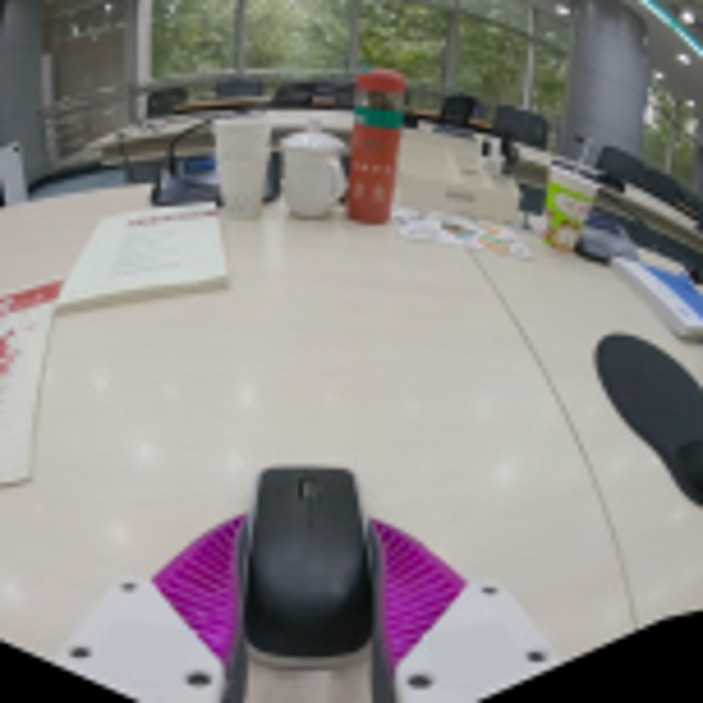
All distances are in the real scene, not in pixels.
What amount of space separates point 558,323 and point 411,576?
1.213ft

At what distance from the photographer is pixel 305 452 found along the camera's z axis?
0.774ft

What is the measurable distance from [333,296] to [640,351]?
1.189 feet

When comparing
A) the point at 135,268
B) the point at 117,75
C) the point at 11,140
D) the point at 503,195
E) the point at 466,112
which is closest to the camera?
the point at 135,268

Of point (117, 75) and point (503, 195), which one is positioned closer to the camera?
point (503, 195)

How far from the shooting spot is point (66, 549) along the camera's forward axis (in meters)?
0.156

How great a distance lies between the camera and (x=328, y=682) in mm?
132

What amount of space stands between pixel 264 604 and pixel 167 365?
0.215 m

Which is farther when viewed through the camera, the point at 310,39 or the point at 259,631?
the point at 310,39

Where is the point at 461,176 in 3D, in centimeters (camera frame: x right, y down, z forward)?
(19.7, -30.2, 63.5)

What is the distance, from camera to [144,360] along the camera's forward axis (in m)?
0.282

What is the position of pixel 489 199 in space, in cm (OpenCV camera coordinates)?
(24.0, -25.9, 62.6)

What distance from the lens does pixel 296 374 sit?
0.948ft

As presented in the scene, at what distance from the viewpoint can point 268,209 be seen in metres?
0.570

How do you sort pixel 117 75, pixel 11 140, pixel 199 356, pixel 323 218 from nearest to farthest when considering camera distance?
pixel 199 356, pixel 323 218, pixel 11 140, pixel 117 75

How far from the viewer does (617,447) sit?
263 millimetres

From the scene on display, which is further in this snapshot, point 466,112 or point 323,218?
point 466,112

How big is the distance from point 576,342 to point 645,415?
0.369 feet

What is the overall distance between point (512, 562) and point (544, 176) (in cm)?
192.2

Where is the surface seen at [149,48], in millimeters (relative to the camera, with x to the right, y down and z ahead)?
(-2427, -3992, 3508)

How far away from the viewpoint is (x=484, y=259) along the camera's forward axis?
1.648ft

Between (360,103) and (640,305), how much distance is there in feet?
1.642

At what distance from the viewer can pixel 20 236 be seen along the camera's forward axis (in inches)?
18.93
